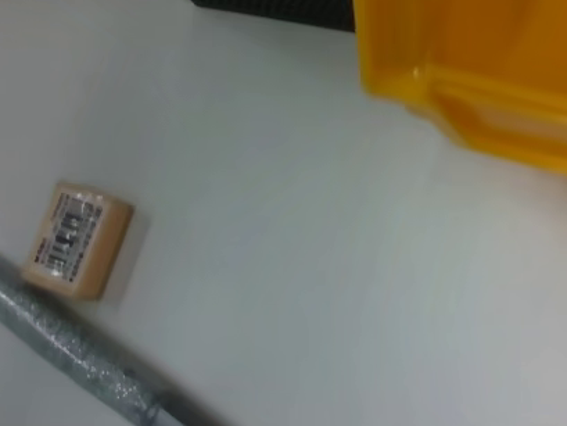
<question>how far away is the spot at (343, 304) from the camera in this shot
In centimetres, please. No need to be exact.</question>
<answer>23 centimetres, roughly.</answer>
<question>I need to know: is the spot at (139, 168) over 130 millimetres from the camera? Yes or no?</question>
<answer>yes</answer>
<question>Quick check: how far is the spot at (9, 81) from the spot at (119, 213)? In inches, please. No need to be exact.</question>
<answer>roughly 3 inches</answer>
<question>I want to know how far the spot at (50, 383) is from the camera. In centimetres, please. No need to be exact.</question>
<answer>Estimated at 26 centimetres.</answer>
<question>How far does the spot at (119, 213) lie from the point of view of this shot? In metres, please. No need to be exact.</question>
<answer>Depth: 0.26 metres.</answer>
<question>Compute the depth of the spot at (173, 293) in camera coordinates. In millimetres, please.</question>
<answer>252 millimetres from the camera.</answer>
